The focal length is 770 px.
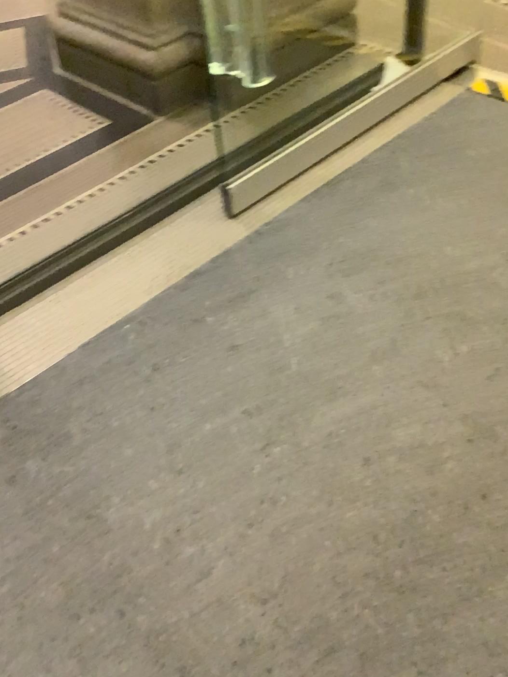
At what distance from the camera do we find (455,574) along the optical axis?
4.71ft

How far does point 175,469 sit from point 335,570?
41 centimetres

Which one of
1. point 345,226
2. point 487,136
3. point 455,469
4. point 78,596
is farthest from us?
point 487,136

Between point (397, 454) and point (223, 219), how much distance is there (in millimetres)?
1003

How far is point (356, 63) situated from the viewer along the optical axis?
9.93ft

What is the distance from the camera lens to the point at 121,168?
8.69ft

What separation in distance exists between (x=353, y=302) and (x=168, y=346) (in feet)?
1.62

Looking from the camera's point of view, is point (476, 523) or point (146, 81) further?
point (146, 81)

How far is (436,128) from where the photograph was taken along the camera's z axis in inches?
103

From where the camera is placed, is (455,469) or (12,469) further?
(12,469)

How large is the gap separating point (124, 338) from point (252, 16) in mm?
1547

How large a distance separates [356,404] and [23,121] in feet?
6.10

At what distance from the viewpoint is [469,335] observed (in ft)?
6.17

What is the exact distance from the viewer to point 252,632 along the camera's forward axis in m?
1.40

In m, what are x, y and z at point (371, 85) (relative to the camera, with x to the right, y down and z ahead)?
(0.44, -0.95, 2.84)

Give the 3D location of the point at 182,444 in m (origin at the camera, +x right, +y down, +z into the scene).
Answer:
(-0.16, 0.24, 1.72)

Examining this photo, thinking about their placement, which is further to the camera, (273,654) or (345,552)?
(345,552)

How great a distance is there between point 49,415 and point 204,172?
3.55 ft

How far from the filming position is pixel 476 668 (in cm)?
131

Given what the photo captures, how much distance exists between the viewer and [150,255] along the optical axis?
2.24m

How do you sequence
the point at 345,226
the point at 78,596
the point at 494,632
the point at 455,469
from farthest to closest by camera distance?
the point at 345,226
the point at 455,469
the point at 78,596
the point at 494,632

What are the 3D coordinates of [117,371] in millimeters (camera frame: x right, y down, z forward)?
(-337, 82, 1906)

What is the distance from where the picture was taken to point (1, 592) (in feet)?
4.92
